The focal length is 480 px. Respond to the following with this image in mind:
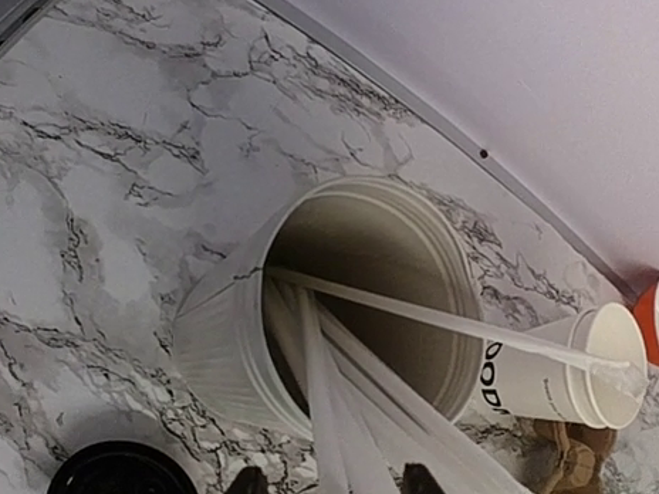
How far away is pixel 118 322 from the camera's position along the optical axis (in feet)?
0.881

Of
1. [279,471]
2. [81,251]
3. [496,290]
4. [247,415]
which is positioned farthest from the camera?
[496,290]

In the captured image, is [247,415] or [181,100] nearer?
[247,415]

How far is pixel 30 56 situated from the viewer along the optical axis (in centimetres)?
27.6

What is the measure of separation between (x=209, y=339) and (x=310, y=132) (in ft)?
0.702

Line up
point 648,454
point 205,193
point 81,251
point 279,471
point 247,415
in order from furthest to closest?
point 648,454
point 205,193
point 279,471
point 81,251
point 247,415

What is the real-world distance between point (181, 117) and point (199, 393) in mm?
189

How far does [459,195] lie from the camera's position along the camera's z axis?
0.426 m

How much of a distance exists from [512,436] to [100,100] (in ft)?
1.410

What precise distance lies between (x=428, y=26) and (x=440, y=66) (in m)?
0.044

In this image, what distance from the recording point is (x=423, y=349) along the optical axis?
0.221 m

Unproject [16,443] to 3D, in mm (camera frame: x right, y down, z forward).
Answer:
(-180, 114, 220)

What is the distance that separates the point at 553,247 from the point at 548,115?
0.475 feet

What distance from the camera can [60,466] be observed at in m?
0.229

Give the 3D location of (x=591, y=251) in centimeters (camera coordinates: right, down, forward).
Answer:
(31.2, 0.7, 51.4)

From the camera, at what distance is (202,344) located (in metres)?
0.215

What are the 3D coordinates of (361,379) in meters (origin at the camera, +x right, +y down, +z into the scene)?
(0.012, 0.050, 0.177)

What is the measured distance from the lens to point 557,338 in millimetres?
301

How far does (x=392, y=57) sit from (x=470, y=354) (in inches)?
12.62

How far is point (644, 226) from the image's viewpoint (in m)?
0.463

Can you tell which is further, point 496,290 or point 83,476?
point 496,290

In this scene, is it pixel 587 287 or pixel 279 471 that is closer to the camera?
pixel 279 471

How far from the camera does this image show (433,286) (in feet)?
0.733
